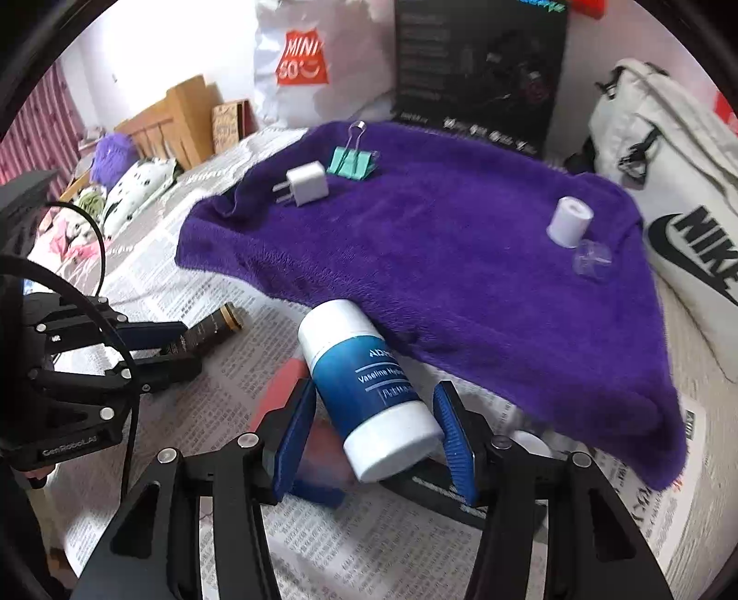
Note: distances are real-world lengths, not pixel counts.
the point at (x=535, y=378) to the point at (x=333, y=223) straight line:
17.1 centimeters.
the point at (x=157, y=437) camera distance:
11.8 centimeters.
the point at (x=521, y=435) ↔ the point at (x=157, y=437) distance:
19.2 centimeters.
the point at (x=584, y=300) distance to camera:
15.6 centimeters.
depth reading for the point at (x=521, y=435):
10.5 centimeters.
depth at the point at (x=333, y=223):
20.6 centimeters.
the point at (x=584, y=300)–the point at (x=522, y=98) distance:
25.2 centimeters.
